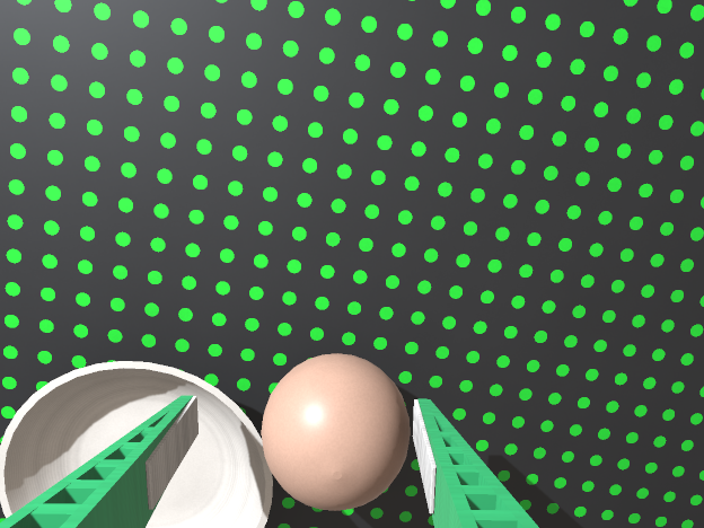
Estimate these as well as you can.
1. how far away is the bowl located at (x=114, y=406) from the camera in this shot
Estimated at 20.7 centimetres.
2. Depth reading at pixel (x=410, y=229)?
20.1 centimetres from the camera.
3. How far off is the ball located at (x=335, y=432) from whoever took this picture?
It's roughly 16.0 centimetres from the lens.
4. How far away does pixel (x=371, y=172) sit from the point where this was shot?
The camera is 19.6 centimetres from pixel (x=371, y=172).
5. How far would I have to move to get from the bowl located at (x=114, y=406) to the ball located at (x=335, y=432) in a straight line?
10.7 centimetres or so.
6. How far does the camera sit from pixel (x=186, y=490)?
Pixel (x=186, y=490) sits about 21.8 centimetres away.
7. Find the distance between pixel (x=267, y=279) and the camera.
Looks like 20.3 centimetres.
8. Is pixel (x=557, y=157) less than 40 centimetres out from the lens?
yes
